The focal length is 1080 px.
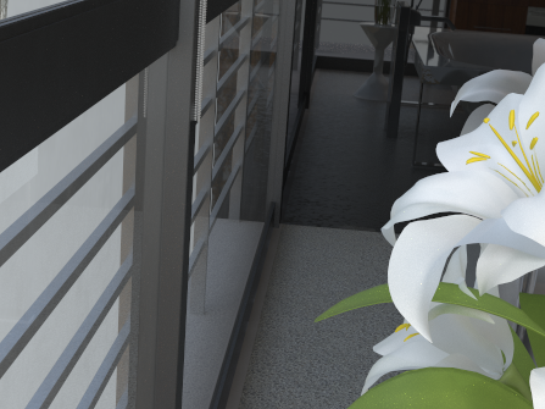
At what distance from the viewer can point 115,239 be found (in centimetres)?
137

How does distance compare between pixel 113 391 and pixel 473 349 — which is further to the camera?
pixel 113 391

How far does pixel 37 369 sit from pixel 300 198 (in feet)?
9.15

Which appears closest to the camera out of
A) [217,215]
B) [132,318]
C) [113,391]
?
[113,391]

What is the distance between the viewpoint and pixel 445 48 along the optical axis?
399 centimetres

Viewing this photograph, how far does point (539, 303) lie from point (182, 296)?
25.7 inches

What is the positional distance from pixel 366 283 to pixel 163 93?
4.98 ft

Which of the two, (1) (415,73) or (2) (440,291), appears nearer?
(2) (440,291)

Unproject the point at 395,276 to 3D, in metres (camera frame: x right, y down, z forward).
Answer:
(0.07, 0.04, 0.64)

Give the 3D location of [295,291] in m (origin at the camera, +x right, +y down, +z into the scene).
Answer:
(0.07, 0.28, 3.46)

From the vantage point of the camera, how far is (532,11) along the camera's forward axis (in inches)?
155

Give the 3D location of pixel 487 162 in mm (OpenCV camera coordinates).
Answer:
(144, -28, 726)

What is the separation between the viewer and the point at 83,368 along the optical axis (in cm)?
131

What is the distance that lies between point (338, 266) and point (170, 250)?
232cm

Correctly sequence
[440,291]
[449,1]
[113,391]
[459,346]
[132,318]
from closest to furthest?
[440,291], [459,346], [113,391], [132,318], [449,1]

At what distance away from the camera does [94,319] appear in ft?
7.73

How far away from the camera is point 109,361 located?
235 centimetres

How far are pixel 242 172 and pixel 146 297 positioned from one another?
1529mm

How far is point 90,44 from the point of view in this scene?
2.97ft

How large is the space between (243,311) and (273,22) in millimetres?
1731

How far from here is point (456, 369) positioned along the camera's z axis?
0.75 m

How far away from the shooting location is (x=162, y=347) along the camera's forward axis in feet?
4.89

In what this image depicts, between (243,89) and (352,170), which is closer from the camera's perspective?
(243,89)
